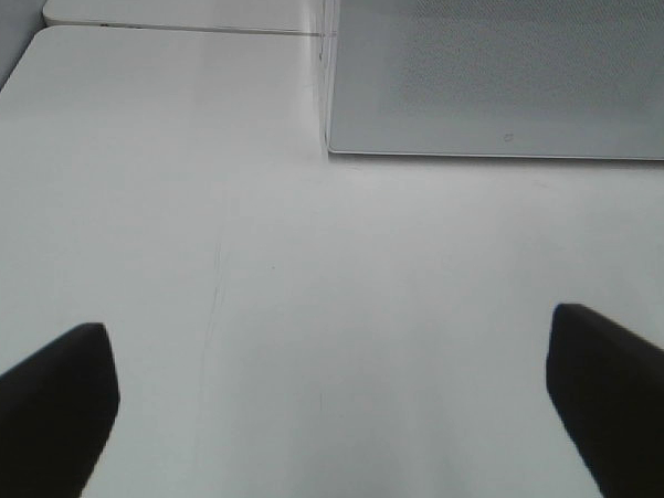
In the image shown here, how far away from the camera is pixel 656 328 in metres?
0.443

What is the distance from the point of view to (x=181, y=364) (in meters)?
0.402

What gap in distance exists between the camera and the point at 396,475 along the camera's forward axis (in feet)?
1.184

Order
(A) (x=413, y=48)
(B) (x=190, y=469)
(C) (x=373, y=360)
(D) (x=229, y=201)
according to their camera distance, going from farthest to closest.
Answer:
1. (D) (x=229, y=201)
2. (A) (x=413, y=48)
3. (C) (x=373, y=360)
4. (B) (x=190, y=469)

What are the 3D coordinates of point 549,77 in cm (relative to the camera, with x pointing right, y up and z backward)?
(19.4, 15.3, -48.2)

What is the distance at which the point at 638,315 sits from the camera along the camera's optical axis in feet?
1.477

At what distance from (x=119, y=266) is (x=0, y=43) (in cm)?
34.7

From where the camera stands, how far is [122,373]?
39.6 centimetres

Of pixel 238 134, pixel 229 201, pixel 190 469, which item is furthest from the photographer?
pixel 238 134

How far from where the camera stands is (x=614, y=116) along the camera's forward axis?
1.698ft

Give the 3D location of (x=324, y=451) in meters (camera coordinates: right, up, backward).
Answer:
(-0.005, -0.132, -0.368)

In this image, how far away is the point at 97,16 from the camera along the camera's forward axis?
2.349 ft

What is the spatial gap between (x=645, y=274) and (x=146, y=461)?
424mm

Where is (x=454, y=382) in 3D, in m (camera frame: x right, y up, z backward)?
(0.089, -0.097, -0.404)

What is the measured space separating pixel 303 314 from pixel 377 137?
7.77 inches

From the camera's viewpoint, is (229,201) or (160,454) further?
(229,201)

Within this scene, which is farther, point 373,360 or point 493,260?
point 493,260

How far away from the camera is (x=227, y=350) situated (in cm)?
41.1

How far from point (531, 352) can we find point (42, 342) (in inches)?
14.36

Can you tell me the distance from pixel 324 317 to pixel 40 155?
0.333 m

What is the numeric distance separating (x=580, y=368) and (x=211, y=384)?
322mm

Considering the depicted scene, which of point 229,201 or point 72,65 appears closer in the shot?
point 229,201

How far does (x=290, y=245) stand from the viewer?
47.9 cm
